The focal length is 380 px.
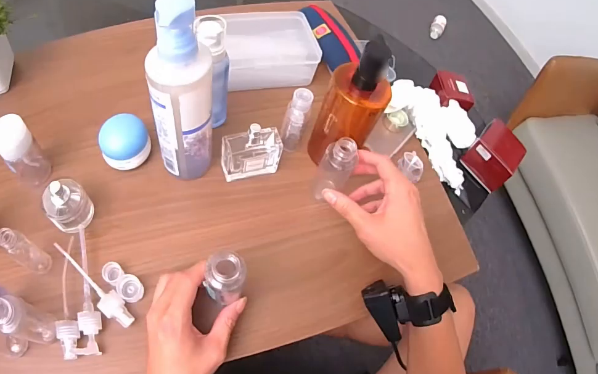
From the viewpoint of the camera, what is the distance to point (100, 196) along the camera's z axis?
430 mm

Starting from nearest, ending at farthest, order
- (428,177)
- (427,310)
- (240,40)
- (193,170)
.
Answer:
(427,310)
(193,170)
(240,40)
(428,177)

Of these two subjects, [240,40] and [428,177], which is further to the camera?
[428,177]

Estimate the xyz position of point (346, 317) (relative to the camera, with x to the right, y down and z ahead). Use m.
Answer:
(0.057, 0.150, 0.423)

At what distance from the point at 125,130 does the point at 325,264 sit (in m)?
0.289

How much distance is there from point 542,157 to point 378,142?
79.0 cm

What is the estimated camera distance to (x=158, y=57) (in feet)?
1.005

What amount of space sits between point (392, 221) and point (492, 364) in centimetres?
107.2

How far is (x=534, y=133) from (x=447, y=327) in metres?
0.963

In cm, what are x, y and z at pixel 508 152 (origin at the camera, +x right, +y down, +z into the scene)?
(33.7, -6.0, 54.4)

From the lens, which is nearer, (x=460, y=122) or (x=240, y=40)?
(x=240, y=40)

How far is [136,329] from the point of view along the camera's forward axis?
36.4 cm

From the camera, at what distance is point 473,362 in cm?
111.4

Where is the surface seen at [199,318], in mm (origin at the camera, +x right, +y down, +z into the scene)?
(-96, 129, 348)

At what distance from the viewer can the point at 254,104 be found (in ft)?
1.743

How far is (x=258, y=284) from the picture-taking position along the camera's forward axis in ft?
1.373

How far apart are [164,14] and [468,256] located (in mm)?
470

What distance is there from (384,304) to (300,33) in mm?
400

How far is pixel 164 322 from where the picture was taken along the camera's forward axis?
307 millimetres

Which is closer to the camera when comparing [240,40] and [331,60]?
[240,40]

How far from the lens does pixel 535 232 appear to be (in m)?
1.131

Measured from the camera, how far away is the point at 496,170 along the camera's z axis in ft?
1.812

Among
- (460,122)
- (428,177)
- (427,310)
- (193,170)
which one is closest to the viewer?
(427,310)
